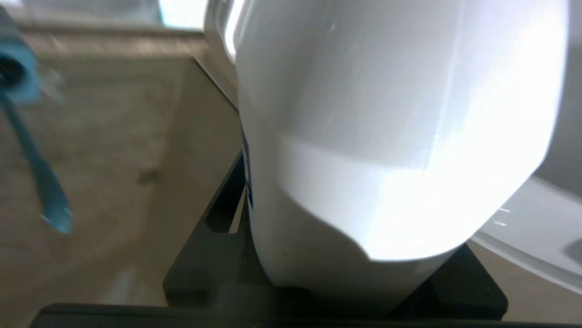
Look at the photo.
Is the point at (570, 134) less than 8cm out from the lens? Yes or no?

no

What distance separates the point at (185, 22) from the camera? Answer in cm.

The point at (185, 22) sits about 29cm away.

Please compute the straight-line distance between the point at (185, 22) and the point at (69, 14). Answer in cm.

Around 10cm.

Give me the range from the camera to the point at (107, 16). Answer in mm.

I'd say 242mm.

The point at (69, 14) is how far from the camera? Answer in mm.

225mm or so.

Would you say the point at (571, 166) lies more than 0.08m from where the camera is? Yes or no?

yes

